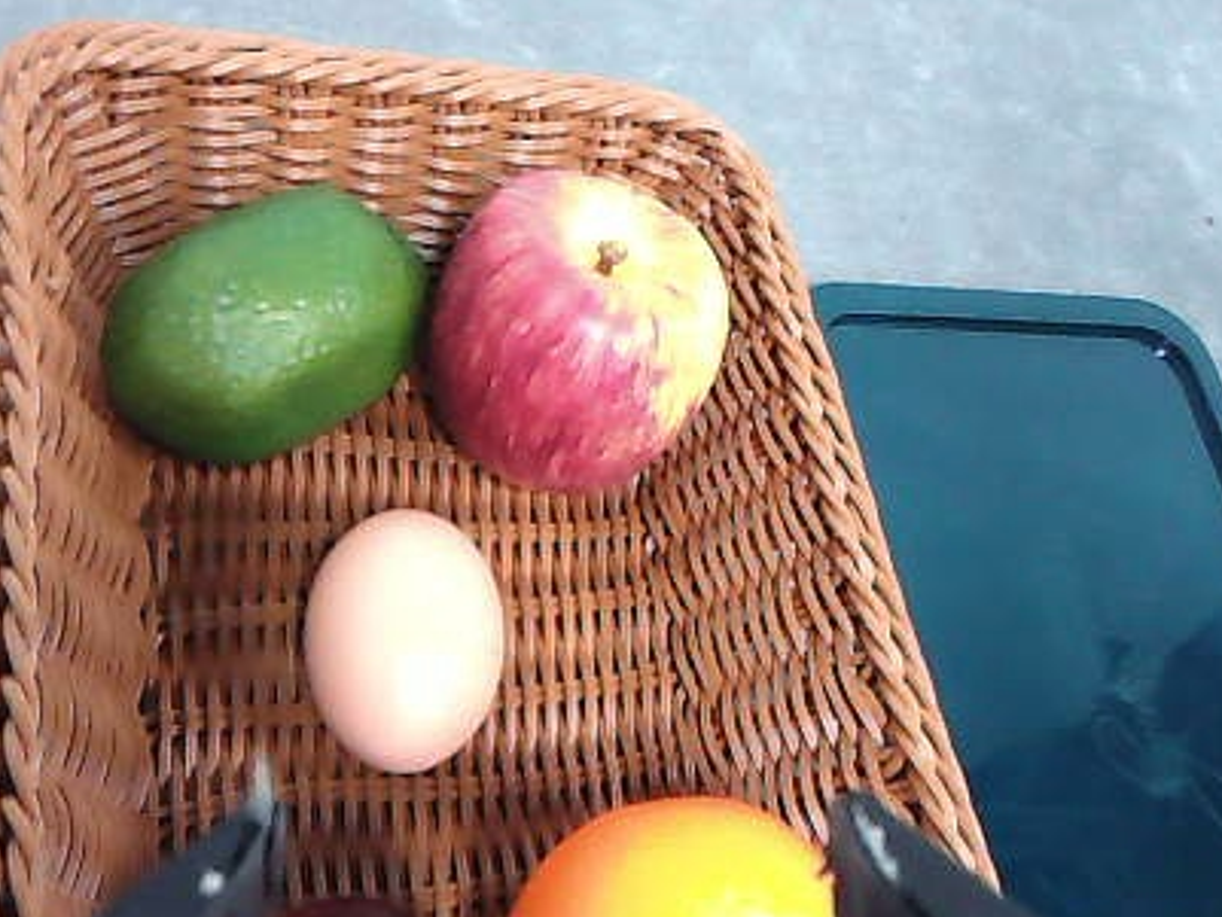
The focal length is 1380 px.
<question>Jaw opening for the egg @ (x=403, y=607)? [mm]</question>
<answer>43 millimetres</answer>
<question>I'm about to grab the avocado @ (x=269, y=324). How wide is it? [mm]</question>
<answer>52 millimetres</answer>
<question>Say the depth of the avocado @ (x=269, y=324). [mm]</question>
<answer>301 millimetres</answer>
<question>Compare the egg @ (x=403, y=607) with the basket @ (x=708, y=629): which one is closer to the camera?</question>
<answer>the egg</answer>
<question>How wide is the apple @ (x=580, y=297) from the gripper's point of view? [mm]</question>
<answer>67 millimetres</answer>
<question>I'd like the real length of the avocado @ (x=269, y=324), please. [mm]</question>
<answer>77 millimetres</answer>
